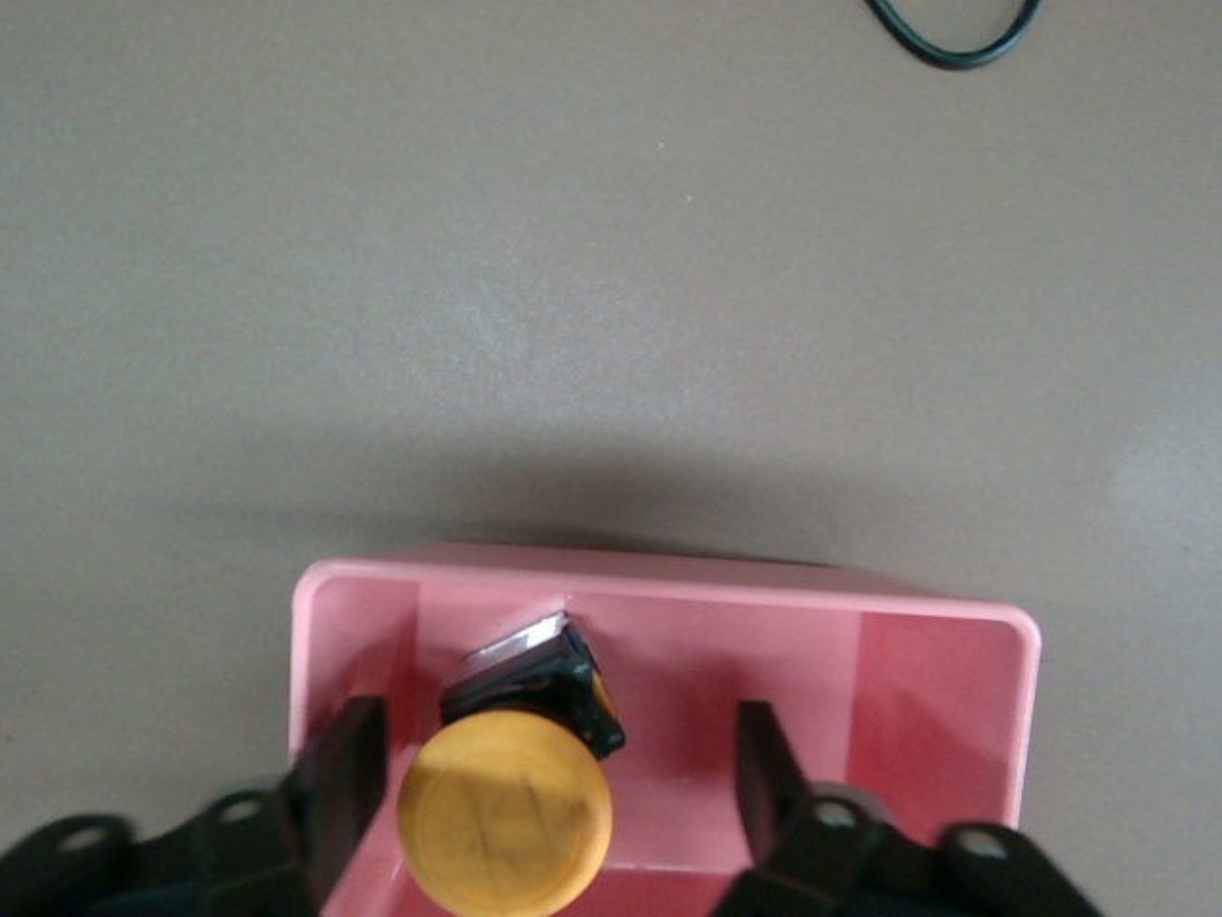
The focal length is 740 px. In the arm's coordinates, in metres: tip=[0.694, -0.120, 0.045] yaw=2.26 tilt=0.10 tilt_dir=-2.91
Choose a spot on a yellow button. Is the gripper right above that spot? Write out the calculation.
Yellow button: pixel (506, 820)
Going straight down, the gripper lands at: (567, 730)
Error right in the picture: about -0.011 m
Error up in the picture: about -0.002 m
Picture right, in the arm's axes = (cos(yaw), sin(yaw)) = (cos(2.26), sin(2.26)) = (-0.636, 0.772)
Picture up, in the arm's axes = (-sin(yaw), cos(yaw)) = (-0.772, -0.636)
Move = error right * picture right + error up * picture up = -0.011 * (-0.636, 0.772) + (-0.002) * (-0.772, -0.636) = (0.009, -0.007) m
New position = tip + move = (0.694, -0.120) + (0.009, -0.007) = (0.703, -0.127) m
Length of the move = sqrt(0.009^2 + (-0.007)^2) = 0.011 m
Lined up (within 0.02 m)? 0.011 < 0.02, so yes
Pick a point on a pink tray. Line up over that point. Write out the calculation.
Pink tray: pixel (936, 669)
Going straight down, the gripper lands at: (567, 730)
Error right in the picture: about 0.089 m
Error up in the picture: about 0.007 m
Picture right, in the arm's axes = (cos(yaw), sin(yaw)) = (cos(2.26), sin(2.26)) = (-0.636, 0.772)
Picture up, in the arm's axes = (-sin(yaw), cos(yaw)) = (-0.772, -0.636)
Move = error right * picture right + error up * picture up = 0.089 * (-0.636, 0.772) + 0.007 * (-0.772, -0.636) = (-0.062, 0.064) m
New position = tip + move = (0.694, -0.120) + (-0.062, 0.064) = (0.632, -0.056) m
Length of the move = sqrt((-0.062)^2 + 0.064^2) = 0.089 m
Already lined up (within 0.02 m)? 0.089 >= 0.02, so no
